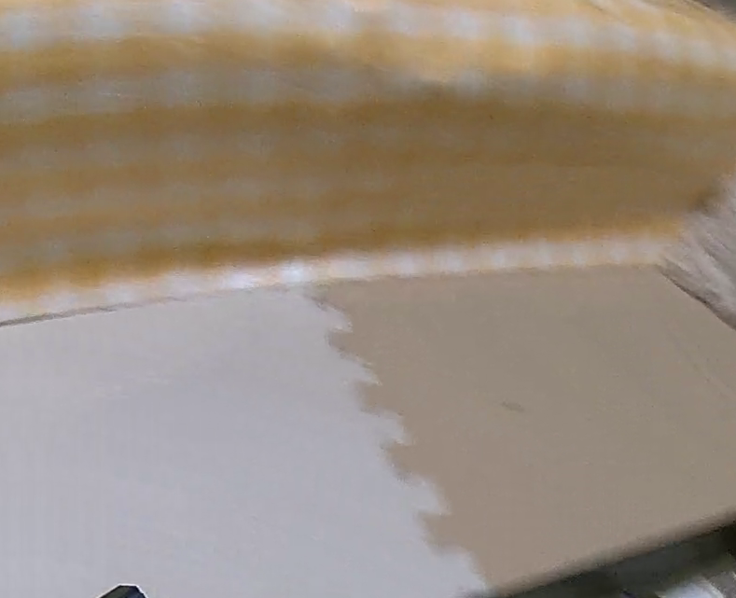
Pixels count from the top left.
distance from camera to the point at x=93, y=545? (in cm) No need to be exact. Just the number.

29

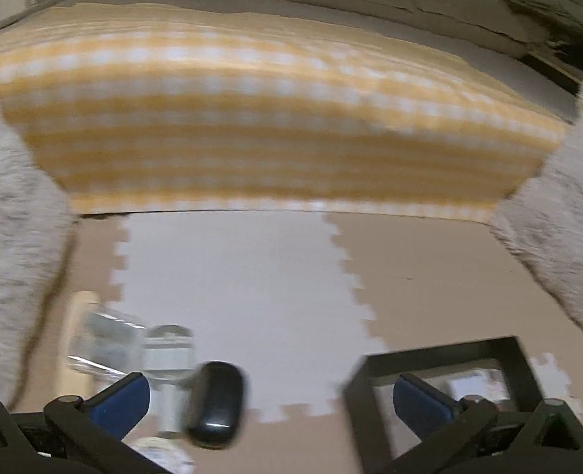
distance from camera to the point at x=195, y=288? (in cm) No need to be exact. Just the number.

40

